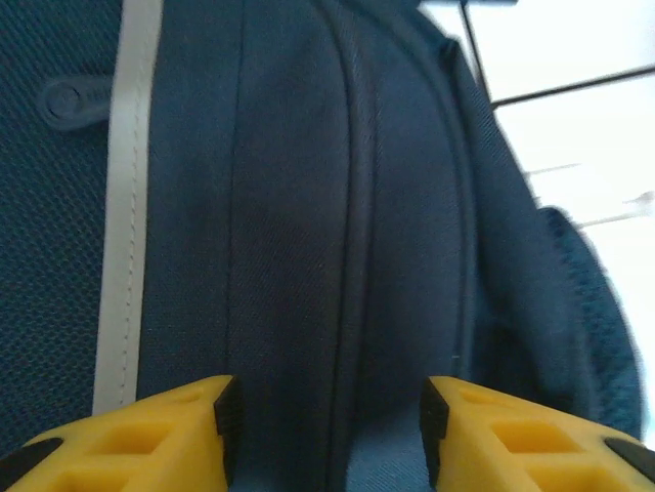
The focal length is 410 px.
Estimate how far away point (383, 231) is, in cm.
10.6
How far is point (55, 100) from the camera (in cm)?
9.8
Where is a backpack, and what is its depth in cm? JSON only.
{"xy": [323, 230], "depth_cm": 9.8}
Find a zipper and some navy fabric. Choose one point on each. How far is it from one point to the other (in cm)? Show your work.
Zipper: pixel (72, 103), depth ≈ 9.8 cm
Navy fabric: pixel (53, 173), depth ≈ 9.8 cm
Difference across the image ≈ 1.8 cm
Depth difference = 9.8 − 9.8 = 0.0 cm
Distance = √(difference across the image² + depth difference²) = √(1.8² + 0.0²) = 1.8 cm
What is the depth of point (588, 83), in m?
0.191
